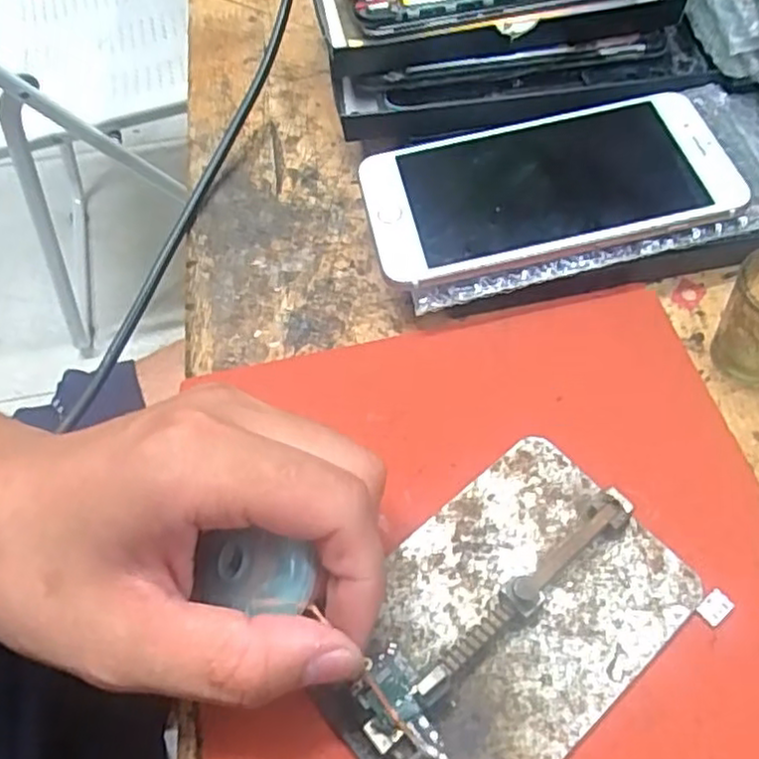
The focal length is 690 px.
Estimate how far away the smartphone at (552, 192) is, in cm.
29.8
